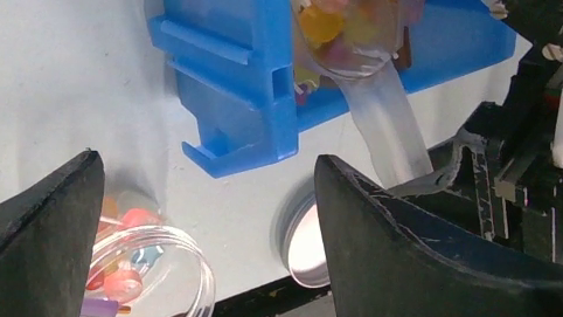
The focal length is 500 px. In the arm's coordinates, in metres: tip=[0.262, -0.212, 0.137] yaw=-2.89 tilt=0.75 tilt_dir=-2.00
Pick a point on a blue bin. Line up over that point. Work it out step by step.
Blue bin: at (222, 32)
Going straight down, the gripper lands at: (77, 67)
Error right in the image ≈ 0.039 m
Error up in the image ≈ 0.027 m
Image right, in the arm's axes = (cos(yaw), sin(yaw)) = (cos(-2.89), sin(-2.89)) = (-0.969, -0.249)
Image up, in the arm's axes = (-sin(yaw), cos(yaw)) = (0.249, -0.969)
Move = error right × image right + error up × image up = 0.039 × (-0.969, -0.249) + 0.027 × (0.249, -0.969) = (-0.031, -0.036) m
New position = tip + move = (0.262, -0.212) + (-0.031, -0.036) = (0.231, -0.248) m
Distance to move = √((-0.031)² + (-0.036)²) = 0.048 m
Lined up before moving (within 0.02 m)? 0.048 ≥ 0.02, so no
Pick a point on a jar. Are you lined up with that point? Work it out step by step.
Jar: at (150, 296)
Going straight down, the gripper lands at: (77, 67)
Error right in the image ≈ 0.034 m
Error up in the image ≈ -0.158 m
Image right, in the arm's axes = (cos(yaw), sin(yaw)) = (cos(-2.89), sin(-2.89)) = (-0.969, -0.249)
Image up, in the arm's axes = (-sin(yaw), cos(yaw)) = (0.249, -0.969)
Move = error right × image right + error up × image up = 0.034 × (-0.969, -0.249) + (-0.158) × (0.249, -0.969) = (-0.072, 0.145) m
New position = tip + move = (0.262, -0.212) + (-0.072, 0.145) = (0.190, -0.067) m
Distance to move = √((-0.072)² + 0.145²) = 0.162 m
Lined up (within 0.02 m)? 0.162 ≥ 0.02, so no
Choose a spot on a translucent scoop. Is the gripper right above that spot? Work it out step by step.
Translucent scoop: at (353, 59)
Going straight down, the gripper lands at: (77, 67)
Error right in the image ≈ 0.117 m
Error up in the image ≈ 0.005 m
Image right, in the arm's axes = (cos(yaw), sin(yaw)) = (cos(-2.89), sin(-2.89)) = (-0.969, -0.249)
Image up, in the arm's axes = (-sin(yaw), cos(yaw)) = (0.249, -0.969)
Move = error right × image right + error up × image up = 0.117 × (-0.969, -0.249) + 0.005 × (0.249, -0.969) = (-0.112, -0.034) m
New position = tip + move = (0.262, -0.212) + (-0.112, -0.034) = (0.150, -0.246) m
Distance to move = √((-0.112)² + (-0.034)²) = 0.117 m
Lined up (within 0.02 m)? 0.117 ≥ 0.02, so no
